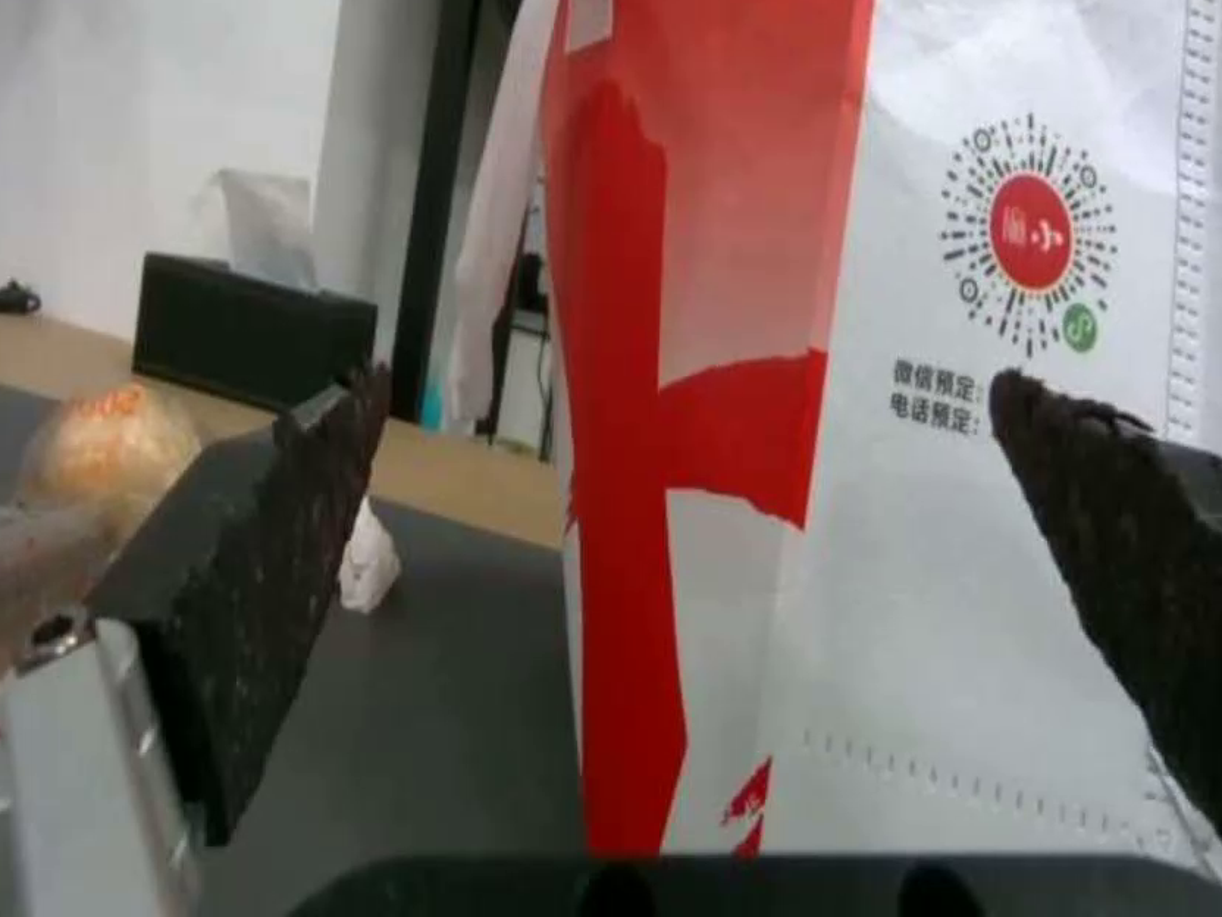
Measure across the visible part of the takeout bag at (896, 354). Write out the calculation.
Actual span ≈ 22.0 cm
Opposite edges: (454, 347), (1199, 360)
Span in pixels = √((1199 - 454)² + (360 - 347)²) = 745 px
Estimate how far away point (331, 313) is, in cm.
72.7
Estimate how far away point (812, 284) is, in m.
0.174
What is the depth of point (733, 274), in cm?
18.6
